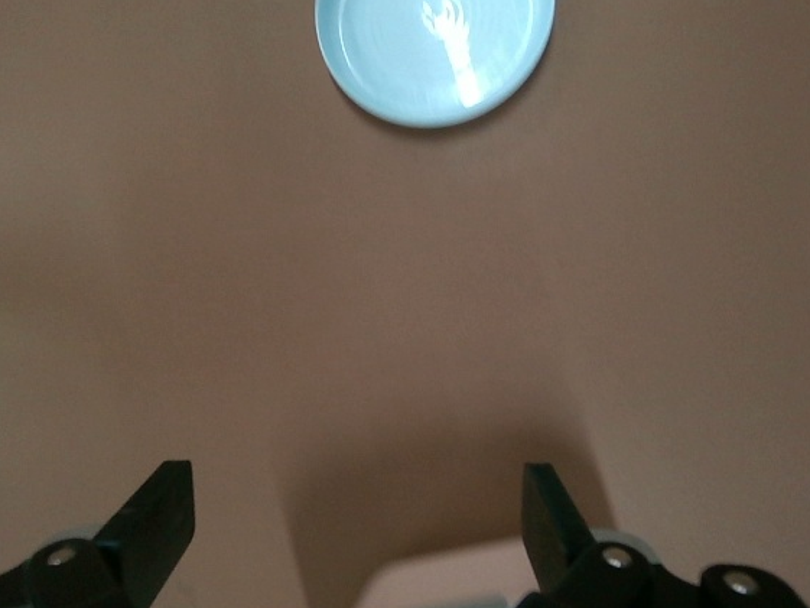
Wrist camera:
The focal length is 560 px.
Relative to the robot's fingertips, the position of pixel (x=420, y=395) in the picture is higher.
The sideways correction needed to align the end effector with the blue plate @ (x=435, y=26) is 44 mm right.
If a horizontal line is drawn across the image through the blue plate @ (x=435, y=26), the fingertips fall below it.
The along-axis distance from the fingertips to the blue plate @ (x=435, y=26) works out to 300 mm.
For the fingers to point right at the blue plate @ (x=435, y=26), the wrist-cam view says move up.
